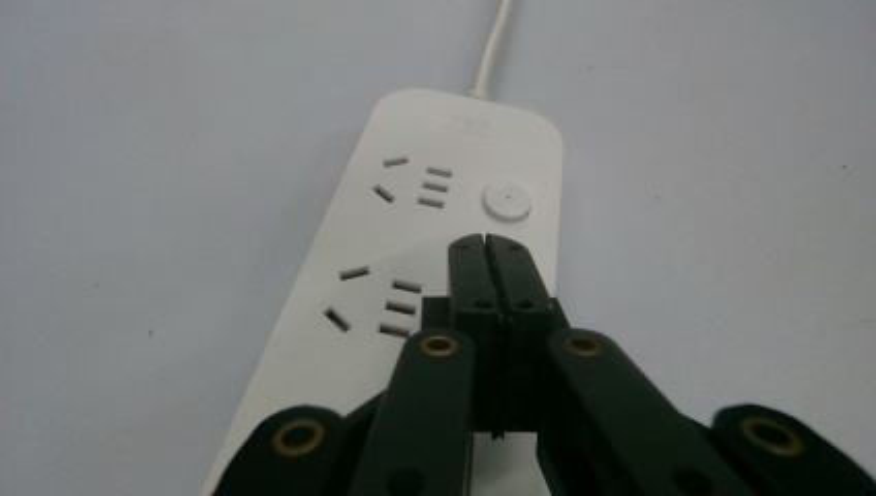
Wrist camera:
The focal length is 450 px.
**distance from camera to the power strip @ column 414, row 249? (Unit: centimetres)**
~12.5 cm

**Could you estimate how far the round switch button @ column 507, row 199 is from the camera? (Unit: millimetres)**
~136 mm

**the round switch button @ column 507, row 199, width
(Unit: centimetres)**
~1.4 cm

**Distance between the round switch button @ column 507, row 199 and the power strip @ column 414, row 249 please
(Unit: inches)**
~1.3 in

